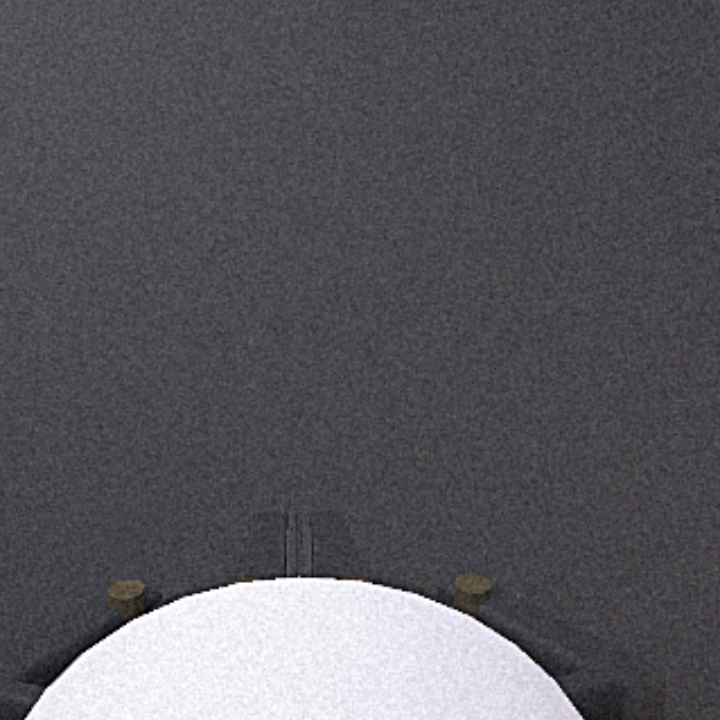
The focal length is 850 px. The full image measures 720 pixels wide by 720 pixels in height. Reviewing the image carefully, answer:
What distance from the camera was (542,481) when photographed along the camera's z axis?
218 millimetres

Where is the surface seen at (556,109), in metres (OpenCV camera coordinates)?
(0.051, -0.065, 0.220)

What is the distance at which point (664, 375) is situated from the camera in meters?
0.226

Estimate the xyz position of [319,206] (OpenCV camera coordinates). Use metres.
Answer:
(-0.010, -0.038, 0.206)

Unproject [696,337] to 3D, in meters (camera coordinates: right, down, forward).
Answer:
(0.087, -0.006, 0.228)

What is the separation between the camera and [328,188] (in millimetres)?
206

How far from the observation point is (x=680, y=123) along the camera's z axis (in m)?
0.228

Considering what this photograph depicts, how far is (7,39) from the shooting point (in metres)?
0.189

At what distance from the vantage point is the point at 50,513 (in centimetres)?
19.2

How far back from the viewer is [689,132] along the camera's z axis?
228 mm

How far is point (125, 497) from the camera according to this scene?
19.5 centimetres

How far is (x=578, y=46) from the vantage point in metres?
0.221
